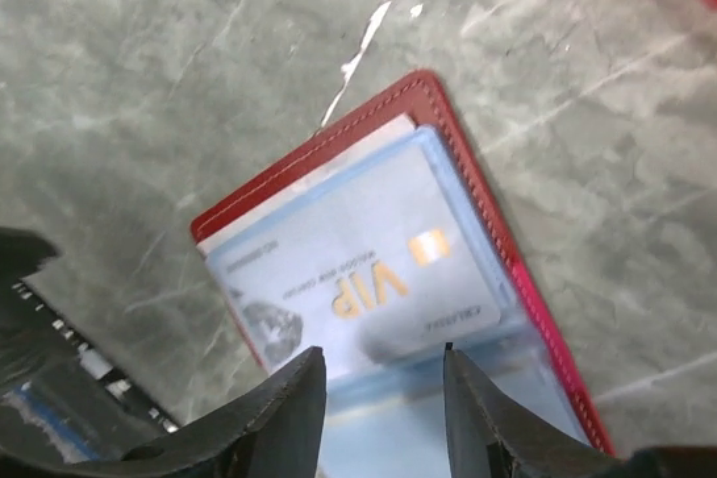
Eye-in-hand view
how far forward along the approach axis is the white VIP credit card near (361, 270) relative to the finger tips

2.6 cm from the fingertips.

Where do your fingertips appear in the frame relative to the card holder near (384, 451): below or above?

The fingertips appear above the card holder near (384, 451) in the frame.

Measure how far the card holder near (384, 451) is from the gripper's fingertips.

Close to 4.7 cm.

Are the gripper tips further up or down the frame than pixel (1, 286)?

In the frame, the gripper tips appear further down.

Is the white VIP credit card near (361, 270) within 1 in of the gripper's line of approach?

yes

